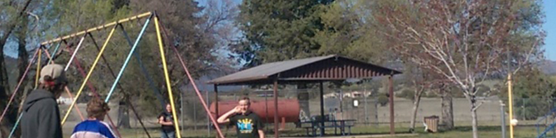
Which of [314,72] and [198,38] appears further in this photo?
[198,38]

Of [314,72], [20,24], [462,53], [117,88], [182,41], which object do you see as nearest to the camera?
[462,53]

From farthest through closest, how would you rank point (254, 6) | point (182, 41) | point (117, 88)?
1. point (254, 6)
2. point (182, 41)
3. point (117, 88)

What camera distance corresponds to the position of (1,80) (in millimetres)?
33549

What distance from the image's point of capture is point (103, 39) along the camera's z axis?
32.6 metres

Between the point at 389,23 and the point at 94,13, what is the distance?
47.8 feet

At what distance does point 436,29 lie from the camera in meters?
15.1

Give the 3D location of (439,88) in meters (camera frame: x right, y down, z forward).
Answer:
(6.68, 0.79, 45.45)

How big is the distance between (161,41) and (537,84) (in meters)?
46.5

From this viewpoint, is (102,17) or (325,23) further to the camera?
(325,23)

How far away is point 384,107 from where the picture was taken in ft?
220

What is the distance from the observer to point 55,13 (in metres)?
32.0

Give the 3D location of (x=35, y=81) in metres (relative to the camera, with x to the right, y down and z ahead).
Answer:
(-6.13, 0.30, 27.47)

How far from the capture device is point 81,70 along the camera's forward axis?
2523 cm

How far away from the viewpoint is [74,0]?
106ft

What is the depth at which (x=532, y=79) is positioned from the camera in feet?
193

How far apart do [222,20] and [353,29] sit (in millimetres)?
7902

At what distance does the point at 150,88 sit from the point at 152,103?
5978 mm

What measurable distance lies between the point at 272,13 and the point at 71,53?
151ft

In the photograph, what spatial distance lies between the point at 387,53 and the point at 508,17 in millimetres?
40654

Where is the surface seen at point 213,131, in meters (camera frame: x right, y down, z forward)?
(-2.81, 2.70, 47.30)

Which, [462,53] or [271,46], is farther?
[271,46]

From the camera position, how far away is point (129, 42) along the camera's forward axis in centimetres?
2072
